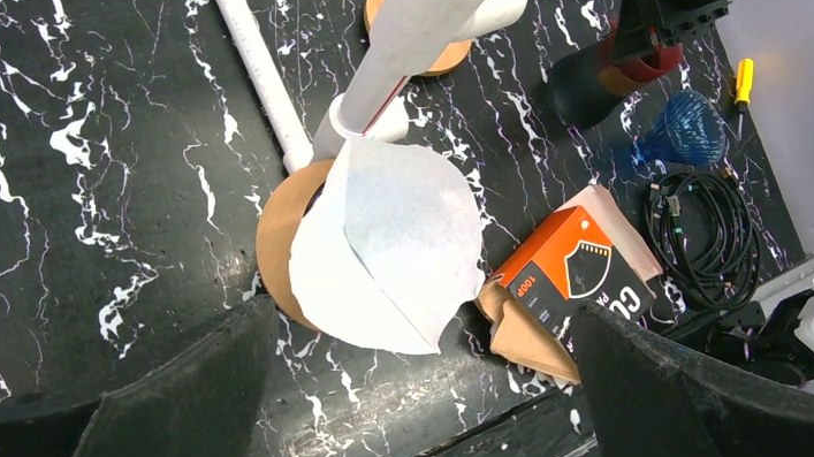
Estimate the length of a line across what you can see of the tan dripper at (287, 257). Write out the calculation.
Real size ≈ 9.2 cm
Edges: (283, 311), (296, 171)
Apparent size = sqrt((296 - 283)^2 + (311 - 171)^2) = 141 px
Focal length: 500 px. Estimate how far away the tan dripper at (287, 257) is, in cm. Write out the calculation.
Distance from the camera = focal length * real size / apparent size = 500 * 9.2 / 141 = 32.6 cm
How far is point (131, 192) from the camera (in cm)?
41.8
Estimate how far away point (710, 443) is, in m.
0.077
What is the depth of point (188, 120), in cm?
44.5
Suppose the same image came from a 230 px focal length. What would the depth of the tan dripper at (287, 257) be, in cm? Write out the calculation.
Distance from the camera = focal length * real size / apparent size = 230 * 9.2 / 141 = 15.0 cm
